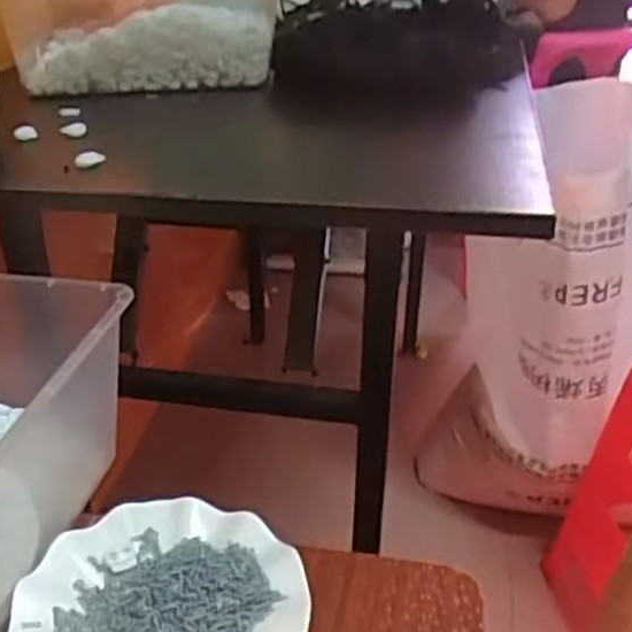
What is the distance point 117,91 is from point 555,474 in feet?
2.683

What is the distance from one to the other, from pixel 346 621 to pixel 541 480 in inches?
31.71

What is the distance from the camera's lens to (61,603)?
513 mm

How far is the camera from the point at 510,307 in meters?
1.155

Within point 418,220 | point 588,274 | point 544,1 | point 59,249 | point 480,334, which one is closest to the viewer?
point 418,220

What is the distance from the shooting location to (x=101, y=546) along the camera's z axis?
54.9 cm

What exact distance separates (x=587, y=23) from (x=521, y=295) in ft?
3.256

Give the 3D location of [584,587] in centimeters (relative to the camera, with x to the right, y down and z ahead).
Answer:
(41.2, 42.1, 125.7)

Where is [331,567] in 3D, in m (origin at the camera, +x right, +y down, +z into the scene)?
(0.011, 0.176, 0.557)

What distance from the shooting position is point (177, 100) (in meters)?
0.856

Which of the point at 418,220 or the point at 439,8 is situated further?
the point at 439,8

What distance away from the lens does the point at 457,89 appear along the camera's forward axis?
89.7 cm

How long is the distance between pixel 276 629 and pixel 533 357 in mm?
750

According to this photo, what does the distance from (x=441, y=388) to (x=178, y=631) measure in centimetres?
143.2

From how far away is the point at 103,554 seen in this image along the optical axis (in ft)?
1.787

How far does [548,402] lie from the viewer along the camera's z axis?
1.158 m

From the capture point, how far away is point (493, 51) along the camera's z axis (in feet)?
2.950

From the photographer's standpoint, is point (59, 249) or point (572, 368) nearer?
point (59, 249)

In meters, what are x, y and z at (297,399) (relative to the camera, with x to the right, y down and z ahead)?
(-0.020, 0.084, 0.807)

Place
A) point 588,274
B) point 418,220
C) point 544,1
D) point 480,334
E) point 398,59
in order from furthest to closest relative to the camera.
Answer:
1. point 544,1
2. point 480,334
3. point 588,274
4. point 398,59
5. point 418,220

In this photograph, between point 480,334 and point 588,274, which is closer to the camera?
point 588,274

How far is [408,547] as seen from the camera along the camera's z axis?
4.419ft

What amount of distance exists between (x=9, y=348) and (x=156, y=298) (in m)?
1.129
